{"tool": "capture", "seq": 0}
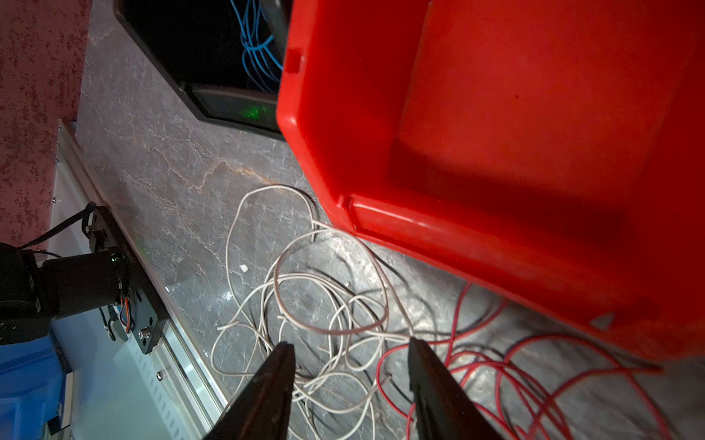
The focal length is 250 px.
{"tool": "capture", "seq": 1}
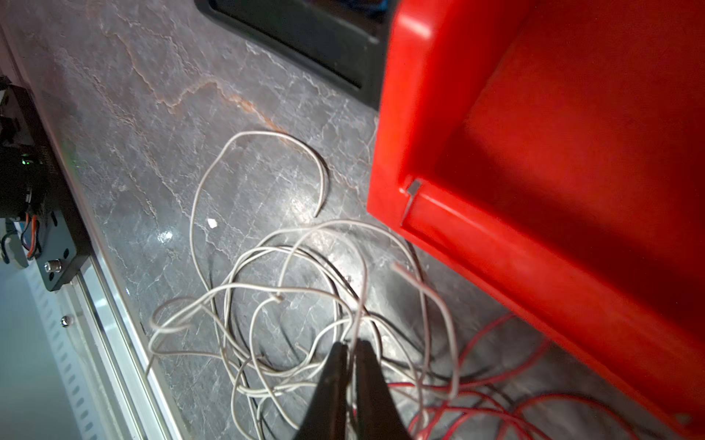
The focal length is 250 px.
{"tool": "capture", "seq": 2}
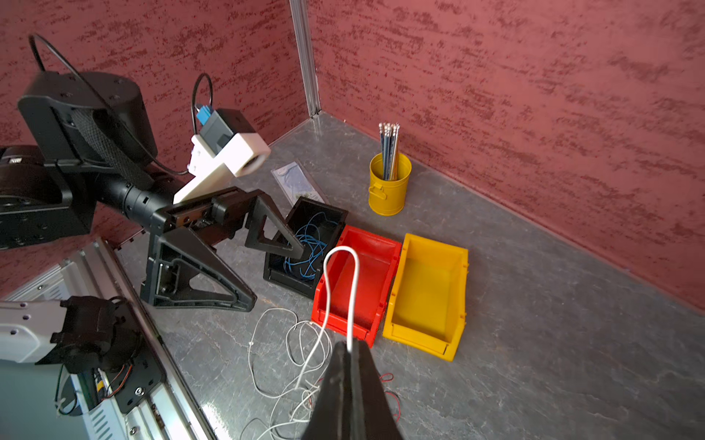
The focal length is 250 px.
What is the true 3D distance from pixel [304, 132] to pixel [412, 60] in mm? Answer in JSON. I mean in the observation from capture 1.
{"value_mm": 103}
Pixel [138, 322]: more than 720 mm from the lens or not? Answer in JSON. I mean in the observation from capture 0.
{"value": false}
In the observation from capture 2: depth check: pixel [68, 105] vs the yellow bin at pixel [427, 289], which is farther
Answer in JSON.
{"value": "yellow bin at pixel [427, 289]"}
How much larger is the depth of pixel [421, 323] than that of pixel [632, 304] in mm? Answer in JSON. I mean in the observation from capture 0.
{"value_mm": 73}
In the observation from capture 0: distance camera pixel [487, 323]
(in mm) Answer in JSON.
{"value_mm": 122}
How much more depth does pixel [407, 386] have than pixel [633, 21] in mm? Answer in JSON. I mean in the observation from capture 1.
{"value_mm": 35}
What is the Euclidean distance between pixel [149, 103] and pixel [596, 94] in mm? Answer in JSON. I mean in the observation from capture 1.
{"value_mm": 267}
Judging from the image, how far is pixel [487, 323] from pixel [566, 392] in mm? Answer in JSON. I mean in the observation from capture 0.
{"value_mm": 38}
